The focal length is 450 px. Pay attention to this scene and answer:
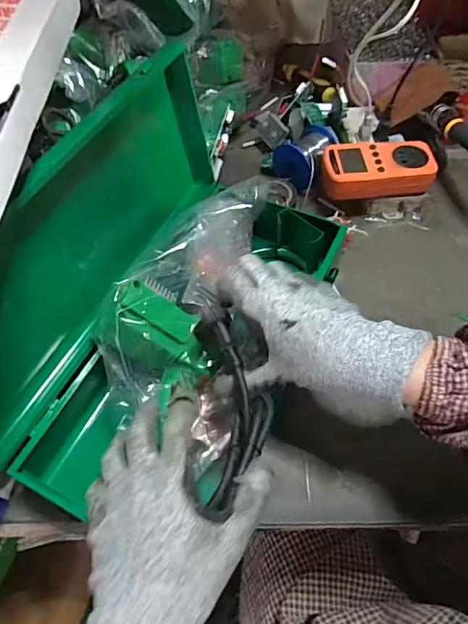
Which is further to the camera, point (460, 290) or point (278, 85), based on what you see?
point (278, 85)

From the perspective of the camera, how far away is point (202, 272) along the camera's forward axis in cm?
44.9

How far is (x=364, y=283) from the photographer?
1.701ft

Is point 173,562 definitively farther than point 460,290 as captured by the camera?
No

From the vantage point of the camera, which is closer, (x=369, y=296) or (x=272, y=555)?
(x=369, y=296)

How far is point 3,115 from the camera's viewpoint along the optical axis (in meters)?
0.254

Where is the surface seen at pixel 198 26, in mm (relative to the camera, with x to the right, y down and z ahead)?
(-40, -316, 502)

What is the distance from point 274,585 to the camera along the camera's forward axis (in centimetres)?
56.8

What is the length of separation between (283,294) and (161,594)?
0.209 meters

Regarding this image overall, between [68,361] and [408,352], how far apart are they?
0.274 m

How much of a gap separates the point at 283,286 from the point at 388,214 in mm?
280

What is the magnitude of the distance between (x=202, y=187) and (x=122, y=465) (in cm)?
31.7

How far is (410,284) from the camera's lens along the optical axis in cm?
52.3

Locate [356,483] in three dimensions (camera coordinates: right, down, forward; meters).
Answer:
(0.108, 0.151, 0.399)

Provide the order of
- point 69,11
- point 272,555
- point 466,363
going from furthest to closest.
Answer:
point 272,555 > point 69,11 > point 466,363

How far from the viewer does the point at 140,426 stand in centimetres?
32.8

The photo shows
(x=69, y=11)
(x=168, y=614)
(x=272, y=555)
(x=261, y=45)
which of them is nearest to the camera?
(x=168, y=614)

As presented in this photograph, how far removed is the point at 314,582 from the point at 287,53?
865mm

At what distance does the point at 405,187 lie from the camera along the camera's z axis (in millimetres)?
522

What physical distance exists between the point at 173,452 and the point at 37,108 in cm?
23.9

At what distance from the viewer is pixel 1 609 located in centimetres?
62.3

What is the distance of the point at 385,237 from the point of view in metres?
0.550

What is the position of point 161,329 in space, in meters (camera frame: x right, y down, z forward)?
(-0.062, 0.014, 0.385)
